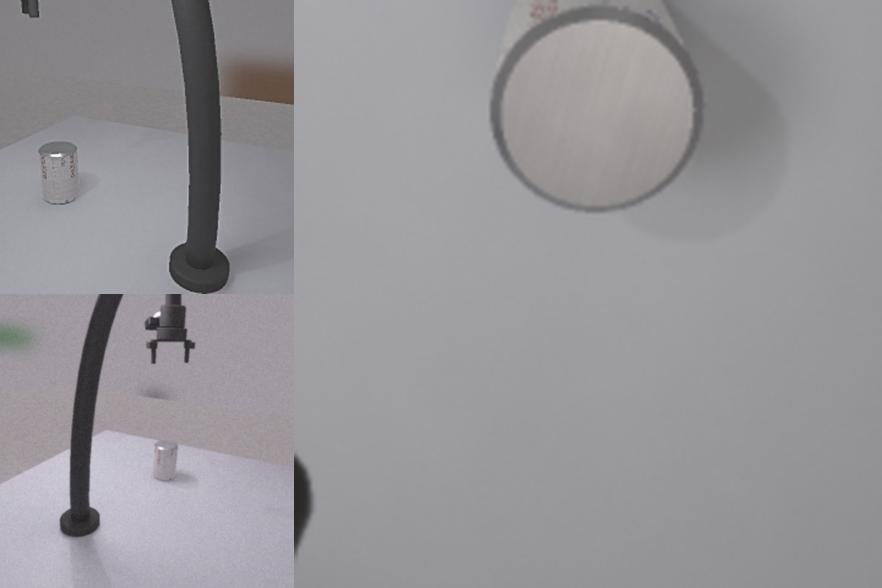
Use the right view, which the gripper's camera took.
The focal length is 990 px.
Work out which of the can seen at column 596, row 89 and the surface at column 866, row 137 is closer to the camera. The can seen at column 596, row 89
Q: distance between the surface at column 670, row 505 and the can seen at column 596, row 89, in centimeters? 28.9 centimeters
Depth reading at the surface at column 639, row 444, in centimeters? 53.3 centimeters
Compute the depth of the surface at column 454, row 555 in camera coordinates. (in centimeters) 56.4 centimeters
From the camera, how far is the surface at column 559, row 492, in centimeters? 54.5 centimeters
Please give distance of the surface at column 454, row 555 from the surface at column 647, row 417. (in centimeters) 13.9 centimeters
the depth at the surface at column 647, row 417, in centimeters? 52.5 centimeters
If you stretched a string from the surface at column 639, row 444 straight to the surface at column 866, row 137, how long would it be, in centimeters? 19.7 centimeters
